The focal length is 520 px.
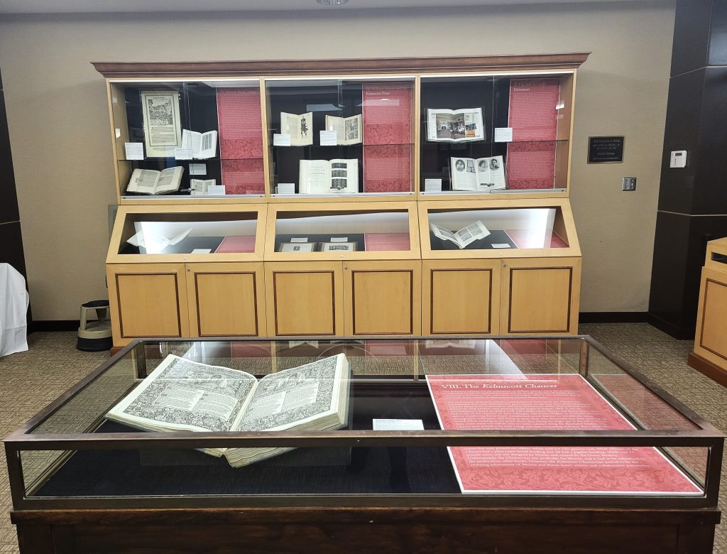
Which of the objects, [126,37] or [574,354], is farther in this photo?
[126,37]

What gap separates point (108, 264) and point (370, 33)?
109 inches

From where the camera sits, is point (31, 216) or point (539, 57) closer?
point (539, 57)

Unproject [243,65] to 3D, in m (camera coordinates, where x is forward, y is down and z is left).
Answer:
(3.76, -1.53, 0.87)

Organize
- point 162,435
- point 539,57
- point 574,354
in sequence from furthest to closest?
point 539,57
point 574,354
point 162,435

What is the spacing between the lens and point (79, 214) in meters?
4.51

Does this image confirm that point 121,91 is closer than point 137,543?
No

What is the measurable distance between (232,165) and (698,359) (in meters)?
3.66

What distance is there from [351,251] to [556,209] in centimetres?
162

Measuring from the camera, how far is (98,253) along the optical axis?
15.1ft

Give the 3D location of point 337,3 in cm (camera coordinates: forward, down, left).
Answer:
(395, -208, 20)

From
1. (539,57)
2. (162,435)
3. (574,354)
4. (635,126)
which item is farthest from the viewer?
(635,126)

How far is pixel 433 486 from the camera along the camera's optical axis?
1173 mm

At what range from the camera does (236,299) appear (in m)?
3.87

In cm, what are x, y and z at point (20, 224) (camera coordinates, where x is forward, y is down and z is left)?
(452, -45, 299)

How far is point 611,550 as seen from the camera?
43.9 inches

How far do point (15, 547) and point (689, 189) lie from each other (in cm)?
469

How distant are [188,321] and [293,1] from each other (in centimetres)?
256

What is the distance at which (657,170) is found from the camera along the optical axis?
14.6 feet

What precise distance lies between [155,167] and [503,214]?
2753mm

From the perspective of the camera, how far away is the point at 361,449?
120 cm

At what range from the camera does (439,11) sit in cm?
425

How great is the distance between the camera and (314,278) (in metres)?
3.84
